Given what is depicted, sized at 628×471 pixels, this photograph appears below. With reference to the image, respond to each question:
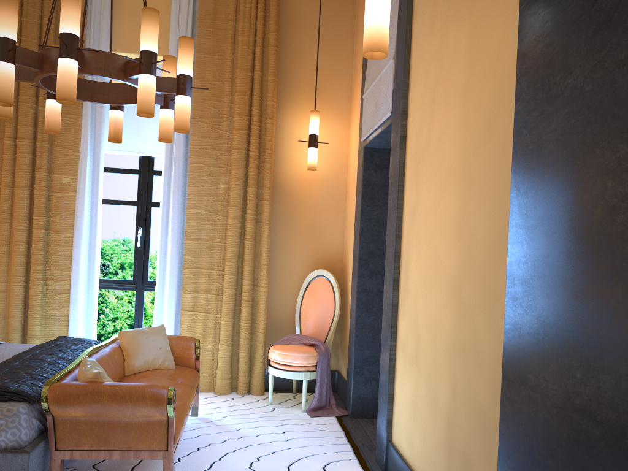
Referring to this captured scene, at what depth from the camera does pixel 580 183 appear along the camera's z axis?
1.15 meters

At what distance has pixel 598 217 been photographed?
109cm

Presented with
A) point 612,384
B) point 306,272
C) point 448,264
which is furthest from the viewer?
point 306,272

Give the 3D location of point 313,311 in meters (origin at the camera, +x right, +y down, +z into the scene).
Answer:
(-0.01, 0.57, 4.84)

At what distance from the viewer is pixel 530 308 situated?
133 cm

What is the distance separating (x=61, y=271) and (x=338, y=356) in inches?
102

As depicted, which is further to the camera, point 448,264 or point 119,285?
point 119,285

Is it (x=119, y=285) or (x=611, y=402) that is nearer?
(x=611, y=402)

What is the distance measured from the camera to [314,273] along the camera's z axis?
4.95 metres

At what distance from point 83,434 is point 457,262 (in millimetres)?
1955

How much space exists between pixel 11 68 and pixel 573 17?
2530 millimetres

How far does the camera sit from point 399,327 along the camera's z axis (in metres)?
3.22

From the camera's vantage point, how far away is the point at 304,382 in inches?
172

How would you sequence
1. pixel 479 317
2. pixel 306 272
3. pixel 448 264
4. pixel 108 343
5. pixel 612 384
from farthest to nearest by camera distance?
pixel 306 272
pixel 108 343
pixel 448 264
pixel 479 317
pixel 612 384

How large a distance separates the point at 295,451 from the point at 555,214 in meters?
2.75

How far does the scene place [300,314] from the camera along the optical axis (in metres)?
4.95

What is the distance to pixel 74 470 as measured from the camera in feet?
10.1

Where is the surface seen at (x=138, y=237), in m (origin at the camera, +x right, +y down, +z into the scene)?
(-1.64, -0.09, 5.07)

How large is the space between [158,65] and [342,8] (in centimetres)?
182

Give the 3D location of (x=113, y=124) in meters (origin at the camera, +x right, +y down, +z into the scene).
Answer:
(-1.28, -0.78, 3.47)

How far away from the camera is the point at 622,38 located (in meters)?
1.04

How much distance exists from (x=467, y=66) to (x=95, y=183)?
3525 millimetres

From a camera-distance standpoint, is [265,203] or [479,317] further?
[265,203]
